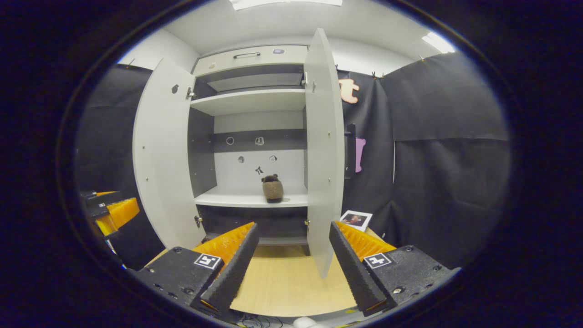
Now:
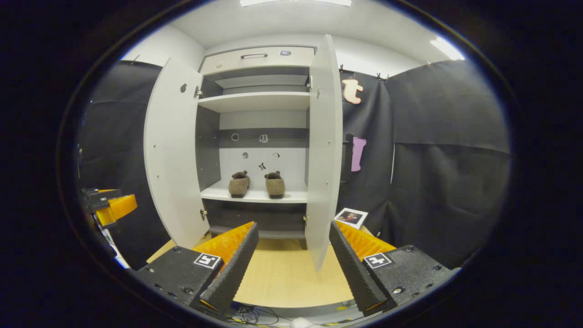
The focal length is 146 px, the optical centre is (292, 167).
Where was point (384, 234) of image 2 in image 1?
[389, 235]
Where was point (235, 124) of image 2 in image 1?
[230, 127]
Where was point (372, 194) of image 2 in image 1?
[375, 195]
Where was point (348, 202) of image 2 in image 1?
[351, 203]
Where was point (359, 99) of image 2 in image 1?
[355, 98]
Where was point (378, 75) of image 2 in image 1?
[373, 74]
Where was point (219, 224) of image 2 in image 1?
[216, 231]
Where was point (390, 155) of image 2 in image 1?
[391, 154]
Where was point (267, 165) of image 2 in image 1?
[264, 169]
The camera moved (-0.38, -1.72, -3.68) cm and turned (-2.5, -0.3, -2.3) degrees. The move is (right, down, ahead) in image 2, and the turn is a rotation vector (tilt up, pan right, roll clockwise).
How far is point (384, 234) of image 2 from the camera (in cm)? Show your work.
Same point in image 1: (389, 235)
Lens distortion: too large to triangulate
Depth ~ 103.9 cm
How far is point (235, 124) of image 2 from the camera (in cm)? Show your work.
Same point in image 1: (230, 127)
Lens distortion: too large to triangulate
Depth ~ 74.7 cm
